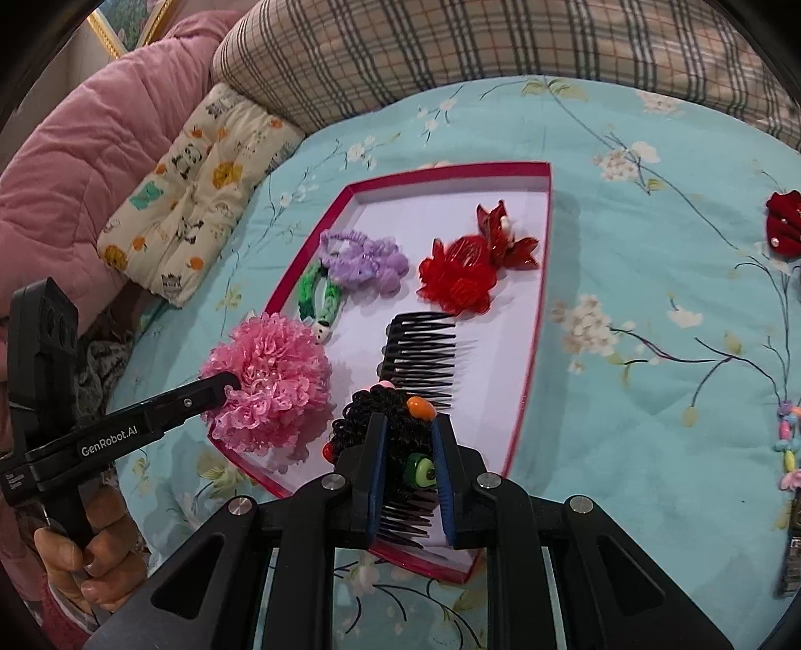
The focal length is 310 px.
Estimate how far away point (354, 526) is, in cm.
6.4
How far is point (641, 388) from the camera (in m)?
0.135
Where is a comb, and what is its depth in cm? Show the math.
Location: (420, 350)
Opposite edges: (381, 351), (455, 364)
Size in pixels = √((455 − 381)² + (364 − 351)²) = 75 px
Real size ≈ 4.6 cm
Distance from the camera = focal length × real size ÷ size in pixels = 310 × 4.6 ÷ 75 = 19.0 cm
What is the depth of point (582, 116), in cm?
21.8
